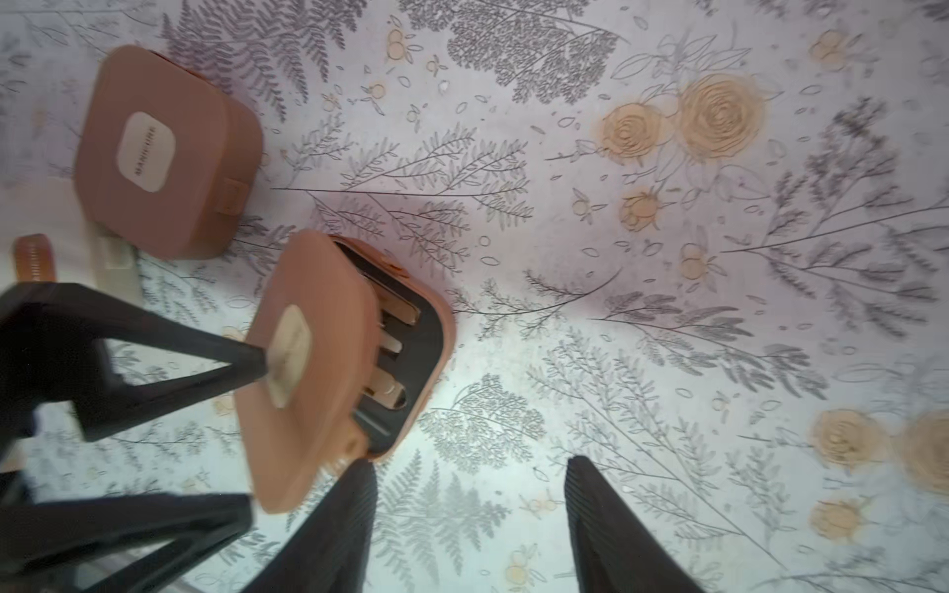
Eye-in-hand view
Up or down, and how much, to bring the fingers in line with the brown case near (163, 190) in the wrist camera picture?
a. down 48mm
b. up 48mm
b.
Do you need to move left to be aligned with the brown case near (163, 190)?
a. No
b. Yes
b.
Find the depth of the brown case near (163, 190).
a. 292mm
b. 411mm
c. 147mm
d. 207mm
d.
